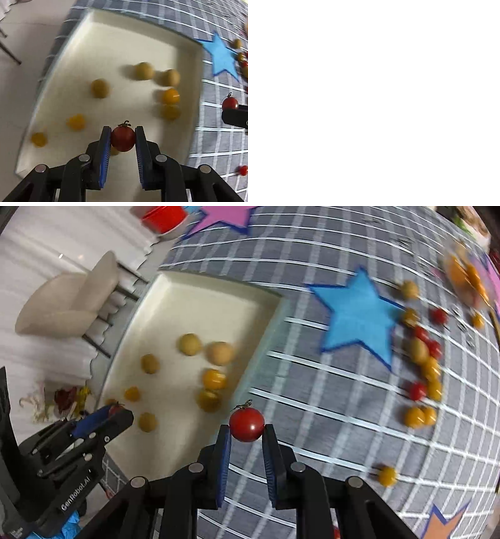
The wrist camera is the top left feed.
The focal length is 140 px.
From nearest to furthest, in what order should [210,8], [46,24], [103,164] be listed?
[103,164], [210,8], [46,24]

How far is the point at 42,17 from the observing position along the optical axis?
89.7 centimetres

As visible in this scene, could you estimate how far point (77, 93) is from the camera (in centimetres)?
20.3

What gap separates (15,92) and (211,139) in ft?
3.308

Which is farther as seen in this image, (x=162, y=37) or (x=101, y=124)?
(x=162, y=37)

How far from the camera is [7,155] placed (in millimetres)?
641

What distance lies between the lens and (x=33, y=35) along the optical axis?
84.9 cm

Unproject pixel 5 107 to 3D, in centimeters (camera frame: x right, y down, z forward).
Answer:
(-77.1, 5.7, 70.8)

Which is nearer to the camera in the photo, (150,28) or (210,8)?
(150,28)

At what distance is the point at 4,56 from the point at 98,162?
3.982 ft

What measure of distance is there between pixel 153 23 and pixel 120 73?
105mm

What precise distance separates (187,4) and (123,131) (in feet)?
1.183

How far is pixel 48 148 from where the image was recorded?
17.8 cm

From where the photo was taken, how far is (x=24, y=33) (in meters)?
0.850

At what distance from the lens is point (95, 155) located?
0.084 metres

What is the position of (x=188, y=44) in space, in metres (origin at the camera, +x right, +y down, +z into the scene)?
(0.115, -0.099, 0.225)

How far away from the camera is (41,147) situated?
17.8 cm

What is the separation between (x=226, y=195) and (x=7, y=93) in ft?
3.536

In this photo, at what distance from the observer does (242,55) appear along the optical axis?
242 mm

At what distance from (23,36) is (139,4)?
3.391ft

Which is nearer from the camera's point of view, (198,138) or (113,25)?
(198,138)

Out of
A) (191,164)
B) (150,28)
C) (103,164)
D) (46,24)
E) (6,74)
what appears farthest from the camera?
(46,24)

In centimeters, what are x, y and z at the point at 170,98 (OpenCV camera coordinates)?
(6.6, -0.4, 19.8)
